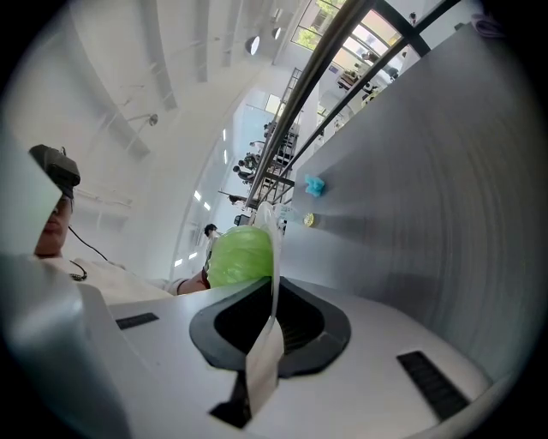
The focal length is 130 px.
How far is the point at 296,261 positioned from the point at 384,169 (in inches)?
21.01

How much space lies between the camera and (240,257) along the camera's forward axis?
0.354 ft

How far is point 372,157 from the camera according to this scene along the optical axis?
12.92 inches

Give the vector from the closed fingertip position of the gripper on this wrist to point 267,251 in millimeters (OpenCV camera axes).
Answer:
(2, -23, 3)

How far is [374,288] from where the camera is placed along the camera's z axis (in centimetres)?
23.8

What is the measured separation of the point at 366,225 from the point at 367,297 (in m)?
0.189

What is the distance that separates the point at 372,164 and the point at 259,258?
0.439m

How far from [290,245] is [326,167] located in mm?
465

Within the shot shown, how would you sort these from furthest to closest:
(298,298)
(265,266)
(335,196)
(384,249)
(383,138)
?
(335,196) → (383,138) → (384,249) → (265,266) → (298,298)

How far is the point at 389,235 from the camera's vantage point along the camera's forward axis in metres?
0.245

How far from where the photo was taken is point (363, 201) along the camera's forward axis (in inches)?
13.51

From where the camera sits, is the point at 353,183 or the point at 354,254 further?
the point at 353,183

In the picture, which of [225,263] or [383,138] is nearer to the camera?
[225,263]

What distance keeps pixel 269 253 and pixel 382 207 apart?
13.36 inches

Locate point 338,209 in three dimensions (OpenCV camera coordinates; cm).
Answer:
(23.9, -2.8, 44.5)

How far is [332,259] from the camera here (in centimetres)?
40.6

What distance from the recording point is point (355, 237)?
34.3 cm

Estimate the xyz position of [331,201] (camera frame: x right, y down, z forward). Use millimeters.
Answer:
(236, -66, 494)

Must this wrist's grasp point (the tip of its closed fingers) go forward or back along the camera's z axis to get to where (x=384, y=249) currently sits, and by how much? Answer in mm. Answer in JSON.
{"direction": "forward", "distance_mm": 142}

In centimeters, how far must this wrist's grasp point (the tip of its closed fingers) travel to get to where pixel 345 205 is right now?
41.5

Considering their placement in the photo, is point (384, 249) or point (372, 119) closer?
point (384, 249)

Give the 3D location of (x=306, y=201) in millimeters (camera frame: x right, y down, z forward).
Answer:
(186, -90, 700)

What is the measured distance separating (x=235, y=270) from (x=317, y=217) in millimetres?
515

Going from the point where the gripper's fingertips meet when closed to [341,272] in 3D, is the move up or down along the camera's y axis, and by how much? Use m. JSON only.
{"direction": "down", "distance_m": 0.116}

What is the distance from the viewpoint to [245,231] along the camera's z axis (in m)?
0.115

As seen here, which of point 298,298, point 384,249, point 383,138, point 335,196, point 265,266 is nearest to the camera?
point 298,298

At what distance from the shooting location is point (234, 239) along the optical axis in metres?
0.114
